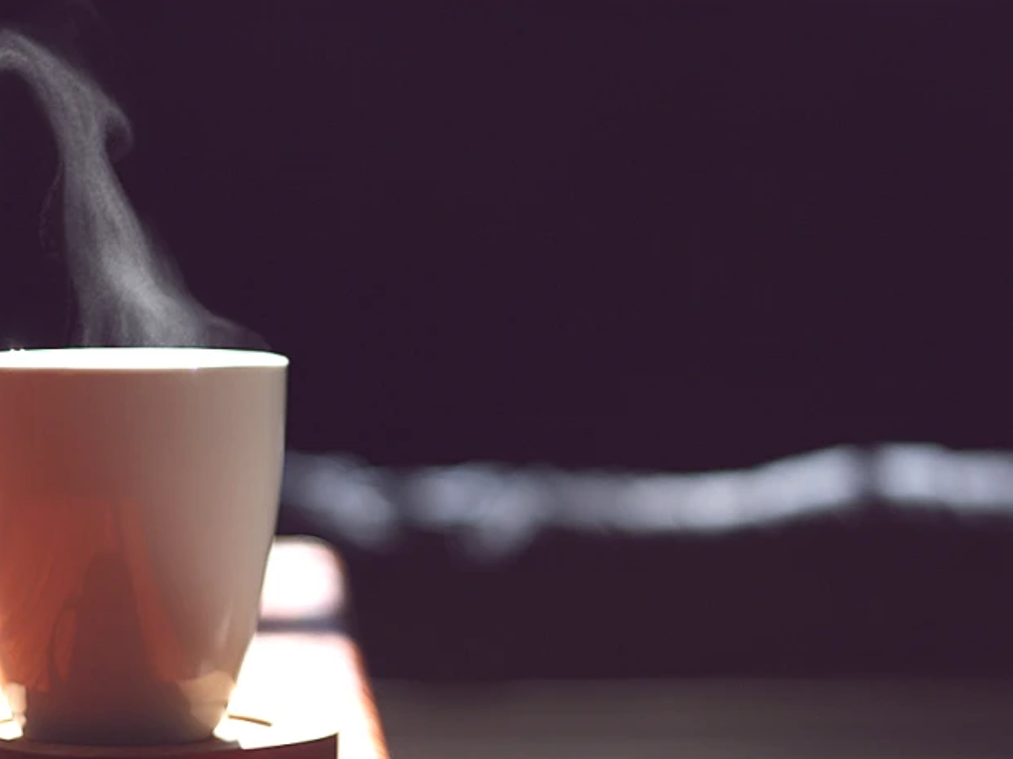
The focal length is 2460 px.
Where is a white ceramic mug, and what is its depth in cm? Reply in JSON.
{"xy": [102, 530], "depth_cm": 62.9}
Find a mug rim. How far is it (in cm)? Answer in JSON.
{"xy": [115, 359], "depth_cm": 67.5}
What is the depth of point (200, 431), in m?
0.63
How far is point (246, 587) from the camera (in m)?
0.66
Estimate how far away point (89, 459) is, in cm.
62.6
